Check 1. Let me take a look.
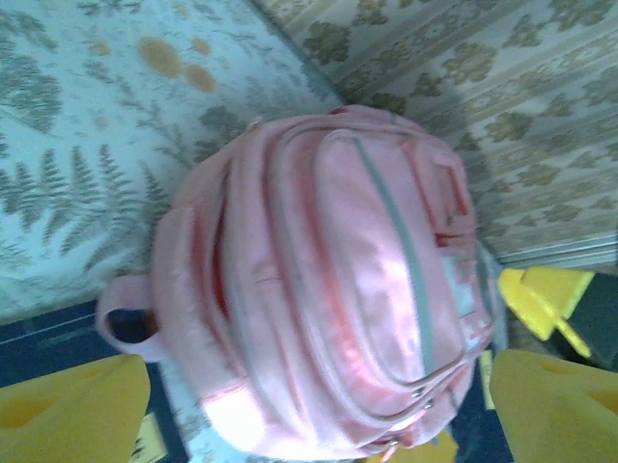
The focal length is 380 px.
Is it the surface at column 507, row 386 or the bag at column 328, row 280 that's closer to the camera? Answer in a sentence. Of the surface at column 507, row 386 and the bag at column 328, row 280, the one in front from the camera's view is the surface at column 507, row 386.
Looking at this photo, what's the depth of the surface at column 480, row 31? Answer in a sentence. The camera depth at the surface at column 480, row 31 is 47.2 centimetres.
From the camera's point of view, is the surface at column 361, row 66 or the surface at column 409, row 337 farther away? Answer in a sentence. Between the surface at column 409, row 337 and the surface at column 361, row 66, the object deeper in the scene is the surface at column 361, row 66.
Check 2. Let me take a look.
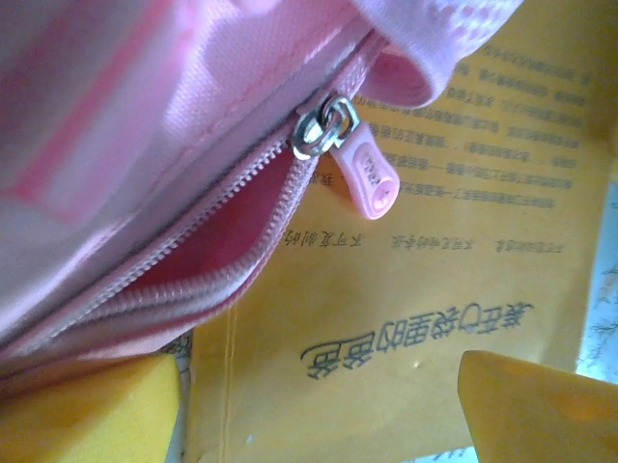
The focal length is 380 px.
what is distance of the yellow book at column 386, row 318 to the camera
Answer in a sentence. The yellow book at column 386, row 318 lies at roughly 12.5 centimetres from the camera.
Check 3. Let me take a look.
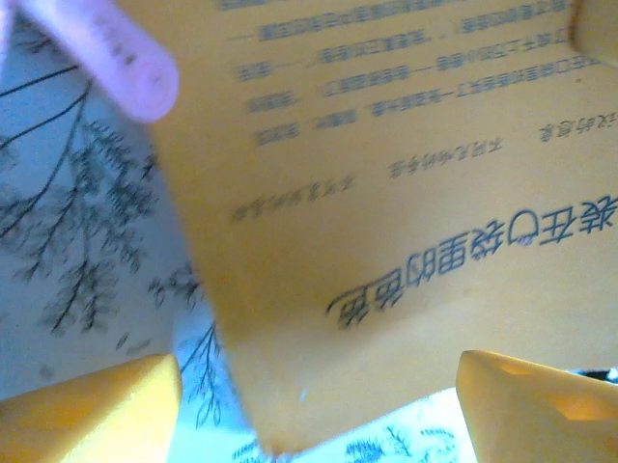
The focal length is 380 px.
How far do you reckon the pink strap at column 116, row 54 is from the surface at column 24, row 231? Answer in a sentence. The estimated distance from the surface at column 24, row 231 to the pink strap at column 116, row 54 is 4.3 centimetres.
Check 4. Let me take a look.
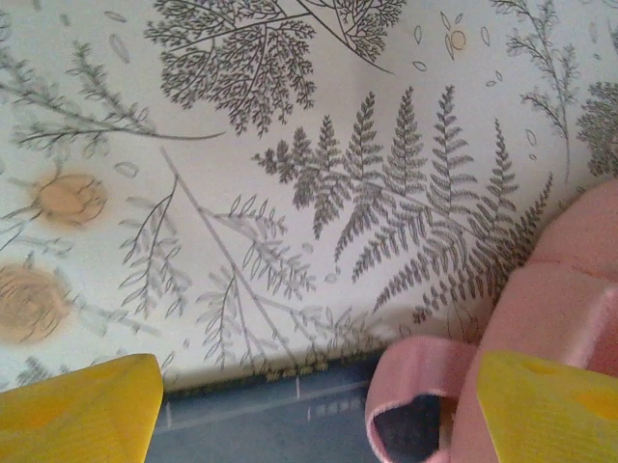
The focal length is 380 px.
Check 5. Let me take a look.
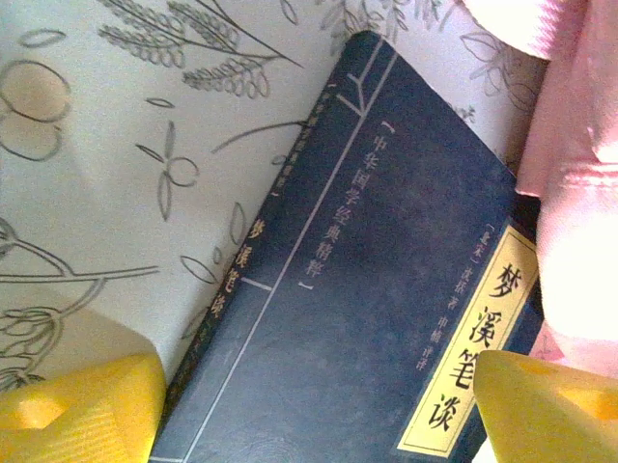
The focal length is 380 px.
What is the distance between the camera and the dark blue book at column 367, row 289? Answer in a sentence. Seen from the camera, the dark blue book at column 367, row 289 lies at a depth of 11.0 centimetres.
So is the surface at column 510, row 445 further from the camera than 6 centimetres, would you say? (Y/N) Y.
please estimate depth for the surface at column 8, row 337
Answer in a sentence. The surface at column 8, row 337 is at a depth of 7.5 centimetres.
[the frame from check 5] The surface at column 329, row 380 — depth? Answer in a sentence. Seen from the camera, the surface at column 329, row 380 lies at a depth of 11.2 centimetres.
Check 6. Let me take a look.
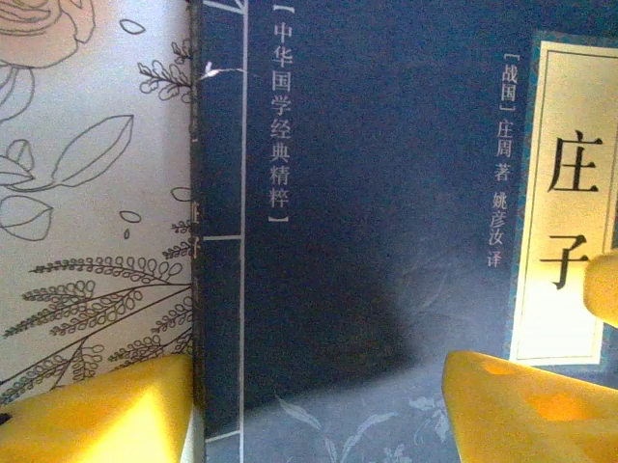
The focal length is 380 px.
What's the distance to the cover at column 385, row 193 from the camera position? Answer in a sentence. Looking through the camera, the cover at column 385, row 193 is about 9.6 centimetres away.
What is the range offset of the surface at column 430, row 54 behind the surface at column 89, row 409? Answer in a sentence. How much farther the surface at column 430, row 54 is than the surface at column 89, row 409 from the camera: 2.3 centimetres.
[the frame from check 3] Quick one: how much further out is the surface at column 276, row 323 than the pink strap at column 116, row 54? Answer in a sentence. From the viewpoint, the surface at column 276, row 323 is farther than the pink strap at column 116, row 54 by approximately 3.6 centimetres.
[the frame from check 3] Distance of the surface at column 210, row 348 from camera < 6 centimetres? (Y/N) N.
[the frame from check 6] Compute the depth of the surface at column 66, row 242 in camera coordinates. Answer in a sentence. From where the picture was taken, the surface at column 66, row 242 is about 7.9 centimetres away.
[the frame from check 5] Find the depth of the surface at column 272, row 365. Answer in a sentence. The depth of the surface at column 272, row 365 is 10.0 centimetres.
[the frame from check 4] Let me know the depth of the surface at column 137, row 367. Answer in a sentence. The distance between the lens and the surface at column 137, row 367 is 8.3 centimetres.
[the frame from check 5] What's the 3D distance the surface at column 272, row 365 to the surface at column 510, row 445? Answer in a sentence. A straight line from the surface at column 272, row 365 to the surface at column 510, row 445 would be 5.8 centimetres long.
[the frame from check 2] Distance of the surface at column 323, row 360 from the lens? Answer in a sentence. The depth of the surface at column 323, row 360 is 11.8 centimetres.
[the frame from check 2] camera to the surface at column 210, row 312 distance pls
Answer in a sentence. From the lens, the surface at column 210, row 312 is about 8.3 centimetres away.
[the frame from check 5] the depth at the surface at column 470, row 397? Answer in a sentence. The estimated depth of the surface at column 470, row 397 from the camera is 15.0 centimetres.
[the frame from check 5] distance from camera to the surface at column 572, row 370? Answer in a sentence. Seen from the camera, the surface at column 572, row 370 lies at a depth of 7.8 centimetres.
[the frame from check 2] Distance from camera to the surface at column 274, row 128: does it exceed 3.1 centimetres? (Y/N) Y.
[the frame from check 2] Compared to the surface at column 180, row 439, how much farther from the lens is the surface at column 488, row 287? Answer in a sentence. Seen from the camera, the surface at column 488, row 287 lies further off than the surface at column 180, row 439 by about 3.9 centimetres.
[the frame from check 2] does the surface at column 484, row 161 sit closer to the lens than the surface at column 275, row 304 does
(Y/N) N.
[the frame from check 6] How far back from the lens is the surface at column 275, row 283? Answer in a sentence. From the lens, the surface at column 275, row 283 is about 9.1 centimetres away.
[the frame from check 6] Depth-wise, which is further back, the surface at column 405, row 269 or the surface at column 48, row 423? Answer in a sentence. When the surface at column 405, row 269 and the surface at column 48, row 423 are compared by camera distance, the farther is the surface at column 405, row 269.
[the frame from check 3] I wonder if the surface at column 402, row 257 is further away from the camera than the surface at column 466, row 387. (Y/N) Y.
